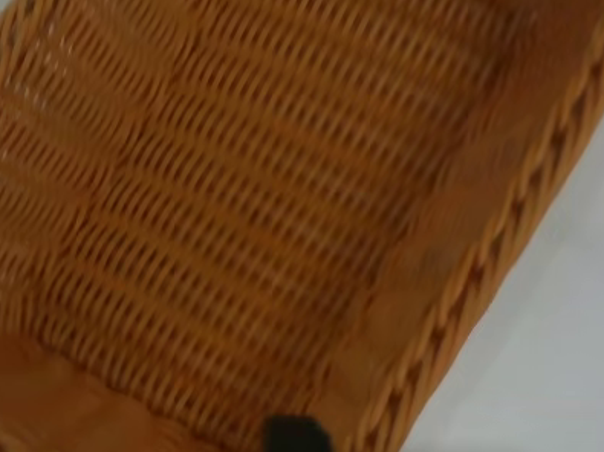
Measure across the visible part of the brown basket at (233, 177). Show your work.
Real size ≈ 20.7 cm
Edge pixels: (12, 4), (489, 299)
Apparent size = √((489 - 12)² + (299 - 4)²) = 561 px
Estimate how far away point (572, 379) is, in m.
0.374
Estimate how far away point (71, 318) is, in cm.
40.4
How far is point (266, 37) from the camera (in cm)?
41.4
